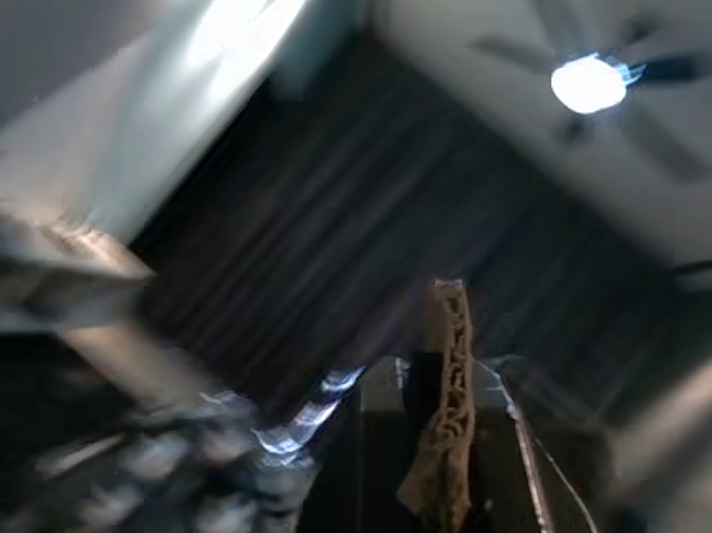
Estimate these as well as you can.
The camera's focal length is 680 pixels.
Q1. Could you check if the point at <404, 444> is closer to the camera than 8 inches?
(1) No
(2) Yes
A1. 2

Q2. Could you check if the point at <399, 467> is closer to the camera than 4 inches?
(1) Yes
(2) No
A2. 1

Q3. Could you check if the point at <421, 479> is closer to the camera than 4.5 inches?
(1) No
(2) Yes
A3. 2

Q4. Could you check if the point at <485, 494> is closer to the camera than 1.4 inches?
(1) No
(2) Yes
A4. 1

